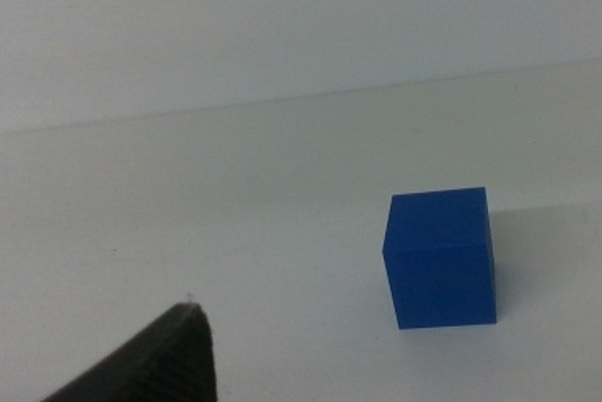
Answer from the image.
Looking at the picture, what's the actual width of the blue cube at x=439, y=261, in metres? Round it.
0.05 m.
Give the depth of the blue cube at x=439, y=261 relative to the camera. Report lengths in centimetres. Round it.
34 cm.
